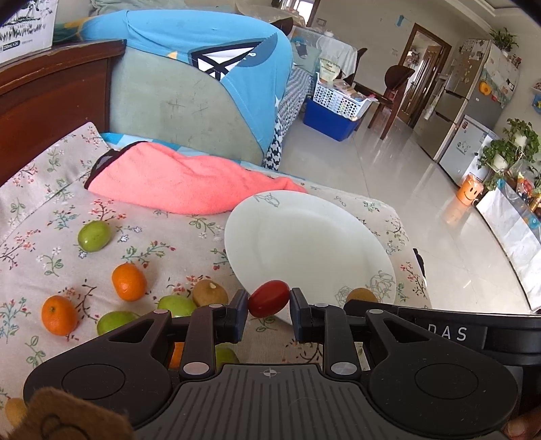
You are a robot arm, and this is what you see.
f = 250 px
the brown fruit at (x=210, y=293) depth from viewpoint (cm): 19
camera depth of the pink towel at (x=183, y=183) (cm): 28
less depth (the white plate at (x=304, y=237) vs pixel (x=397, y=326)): pixel (x=397, y=326)
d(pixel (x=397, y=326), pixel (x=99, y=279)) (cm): 23
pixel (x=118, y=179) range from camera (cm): 26
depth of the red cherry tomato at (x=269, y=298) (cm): 14
